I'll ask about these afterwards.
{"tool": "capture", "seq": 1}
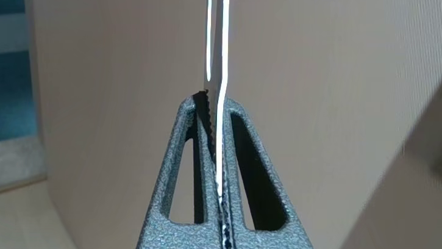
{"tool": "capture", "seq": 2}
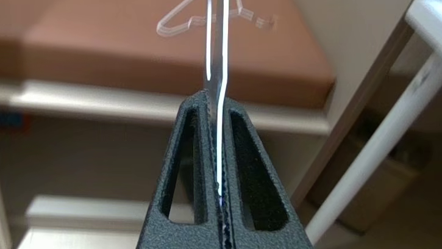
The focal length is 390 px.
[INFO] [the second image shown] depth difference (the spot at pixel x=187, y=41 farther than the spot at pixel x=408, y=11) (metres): 0.123
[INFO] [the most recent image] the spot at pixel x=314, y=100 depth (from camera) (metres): 0.847
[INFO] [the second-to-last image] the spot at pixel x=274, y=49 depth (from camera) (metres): 0.357
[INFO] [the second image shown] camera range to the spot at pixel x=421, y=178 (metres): 1.469
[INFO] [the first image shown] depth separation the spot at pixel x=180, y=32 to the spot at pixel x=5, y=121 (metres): 0.955
